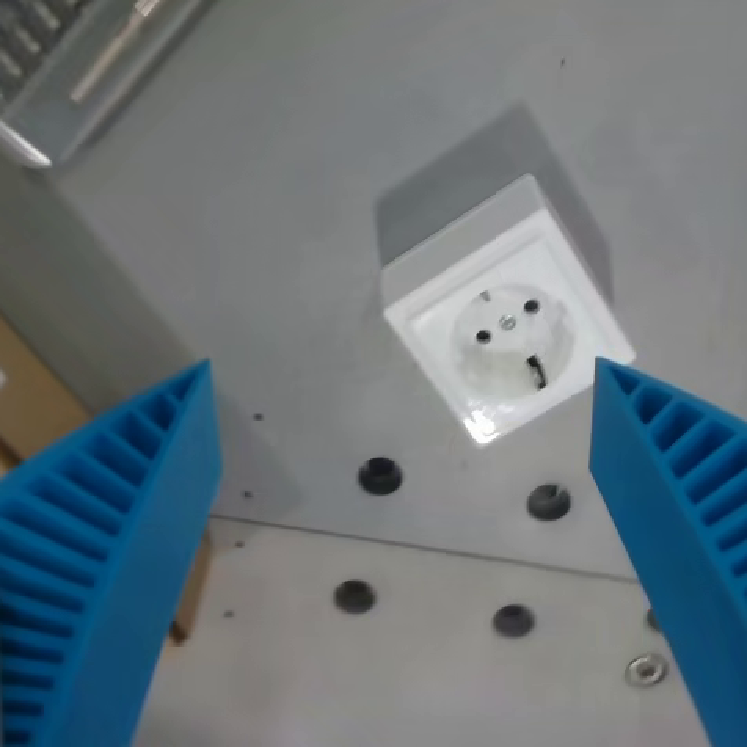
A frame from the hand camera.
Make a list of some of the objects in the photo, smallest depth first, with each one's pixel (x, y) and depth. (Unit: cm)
- white power socket: [498, 308]; 31.7 cm
- metal washer: [645, 670]; 42.5 cm

